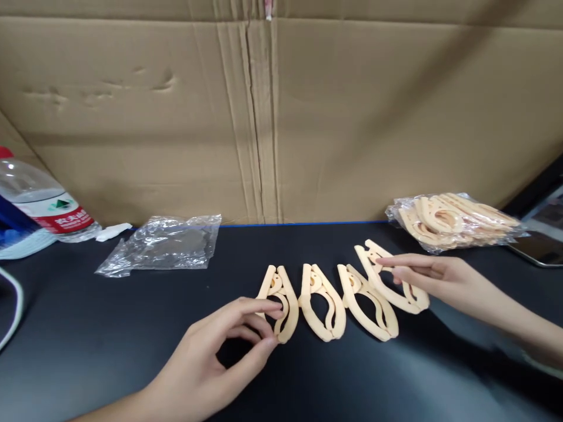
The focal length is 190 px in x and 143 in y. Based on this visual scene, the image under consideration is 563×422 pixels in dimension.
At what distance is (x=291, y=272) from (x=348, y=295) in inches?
3.73

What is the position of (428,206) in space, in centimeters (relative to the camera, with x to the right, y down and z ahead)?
(30.3, -1.2, 37.1)

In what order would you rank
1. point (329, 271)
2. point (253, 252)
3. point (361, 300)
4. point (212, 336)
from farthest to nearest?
1. point (253, 252)
2. point (329, 271)
3. point (361, 300)
4. point (212, 336)

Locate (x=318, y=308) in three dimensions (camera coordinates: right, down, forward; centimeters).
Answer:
(5.2, 17.8, 25.7)

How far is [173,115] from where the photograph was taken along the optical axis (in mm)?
318

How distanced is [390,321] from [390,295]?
0.04 meters

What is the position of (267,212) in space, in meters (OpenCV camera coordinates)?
(-0.032, 0.006, 0.444)

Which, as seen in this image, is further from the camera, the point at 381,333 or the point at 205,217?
the point at 205,217

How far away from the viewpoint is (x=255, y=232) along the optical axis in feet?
1.39

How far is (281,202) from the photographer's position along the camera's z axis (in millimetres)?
417

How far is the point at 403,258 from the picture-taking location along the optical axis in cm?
24.8

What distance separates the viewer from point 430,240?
343 mm

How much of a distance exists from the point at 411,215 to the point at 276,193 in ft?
1.00

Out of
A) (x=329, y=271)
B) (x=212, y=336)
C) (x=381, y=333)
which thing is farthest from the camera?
(x=329, y=271)

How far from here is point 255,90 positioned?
0.949ft

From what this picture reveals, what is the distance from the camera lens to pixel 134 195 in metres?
0.42

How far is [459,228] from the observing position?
0.32m

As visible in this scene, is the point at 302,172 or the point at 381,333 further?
the point at 302,172

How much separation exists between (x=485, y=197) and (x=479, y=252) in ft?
0.67

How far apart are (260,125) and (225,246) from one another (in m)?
0.30

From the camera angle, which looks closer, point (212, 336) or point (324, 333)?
point (212, 336)

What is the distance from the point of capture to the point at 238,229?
0.45 m

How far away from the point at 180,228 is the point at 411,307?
17.37 inches
